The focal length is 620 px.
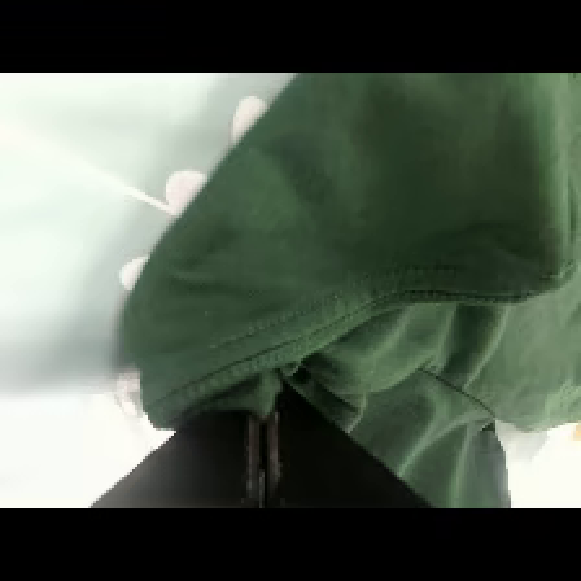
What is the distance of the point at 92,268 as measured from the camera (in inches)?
4.46

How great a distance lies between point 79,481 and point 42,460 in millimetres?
12

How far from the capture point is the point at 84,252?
11.1 cm

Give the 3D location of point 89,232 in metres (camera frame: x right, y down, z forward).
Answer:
(-0.032, -0.012, 0.110)

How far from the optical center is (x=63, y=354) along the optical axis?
4.74 inches

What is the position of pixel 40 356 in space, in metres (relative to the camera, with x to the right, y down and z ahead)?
(-0.044, 0.011, 0.118)

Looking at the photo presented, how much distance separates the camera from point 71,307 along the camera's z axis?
4.55 inches

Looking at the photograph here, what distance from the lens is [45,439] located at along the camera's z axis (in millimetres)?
130

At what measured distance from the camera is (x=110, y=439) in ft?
0.46

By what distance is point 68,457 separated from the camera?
0.14m

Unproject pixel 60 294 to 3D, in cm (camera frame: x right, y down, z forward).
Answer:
(-3.8, -0.1, 11.3)

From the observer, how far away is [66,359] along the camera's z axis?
121 mm

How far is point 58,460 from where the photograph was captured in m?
0.14
